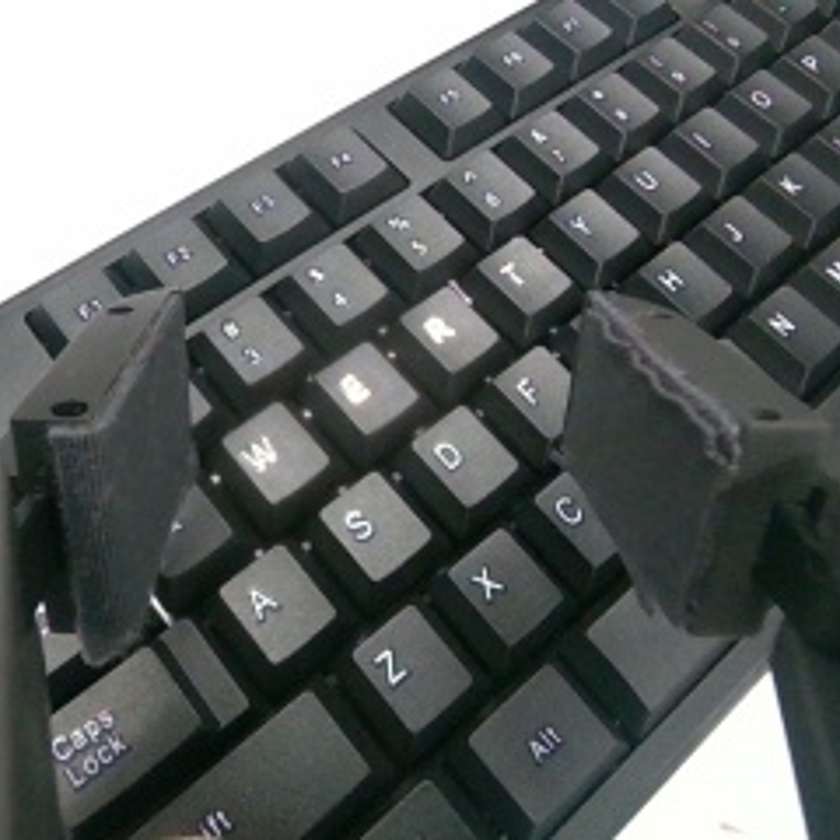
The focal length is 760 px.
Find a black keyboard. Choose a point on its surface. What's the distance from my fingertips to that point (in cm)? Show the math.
Where the fingertips would meet: pixel (362, 387), depth ≈ 10.8 cm
Black keyboard: pixel (768, 166), depth ≈ 15.8 cm
Forward = object depth - fingertip depth = 15.8 - 10.8 = 5.0 cm
Right of the fingertips ≈ 8.7 cm
Down from the fingertips ≈ -4.8 cm
Total distance = √(forward² + right² + down²) = √(5.0² + 8.7² + (-4.8)²) = 11.1 cm
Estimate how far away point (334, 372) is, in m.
0.127
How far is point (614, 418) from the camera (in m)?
0.085
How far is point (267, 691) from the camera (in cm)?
10.9
